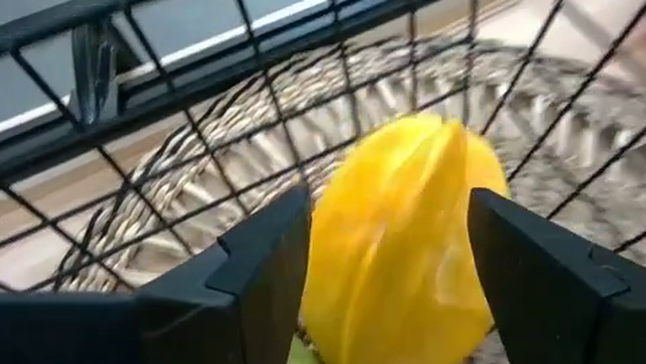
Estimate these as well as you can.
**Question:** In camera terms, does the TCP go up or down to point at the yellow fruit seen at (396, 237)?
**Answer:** Down.

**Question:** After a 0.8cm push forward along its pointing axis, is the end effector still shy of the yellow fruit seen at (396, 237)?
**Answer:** Yes.

